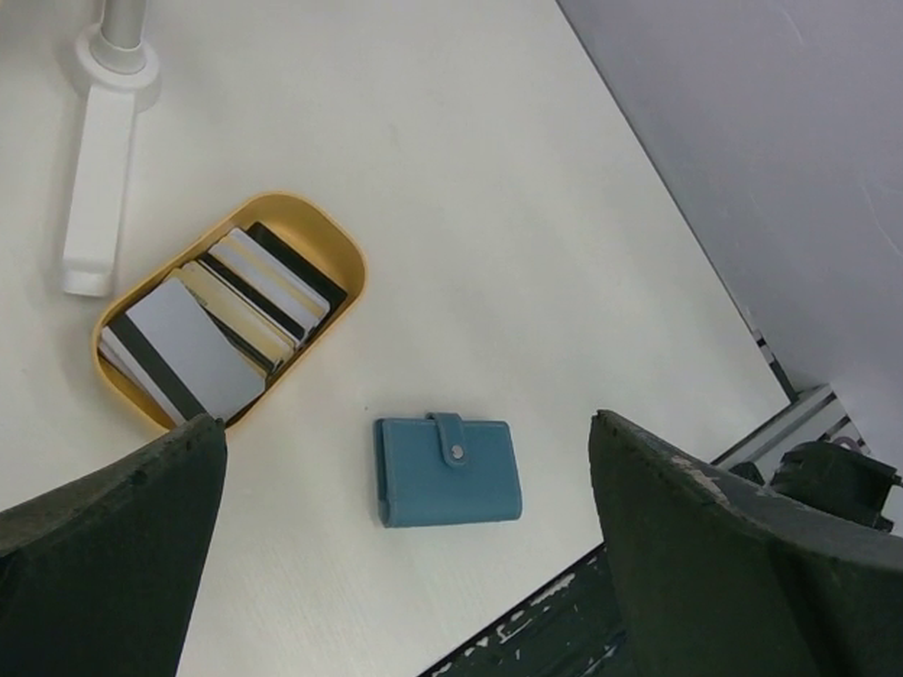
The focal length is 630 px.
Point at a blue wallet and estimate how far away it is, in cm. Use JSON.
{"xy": [447, 470], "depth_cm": 43.6}
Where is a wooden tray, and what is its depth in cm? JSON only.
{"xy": [290, 216], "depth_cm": 45.5}
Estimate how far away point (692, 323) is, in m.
0.653
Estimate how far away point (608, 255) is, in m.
0.632
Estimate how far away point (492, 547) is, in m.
0.455
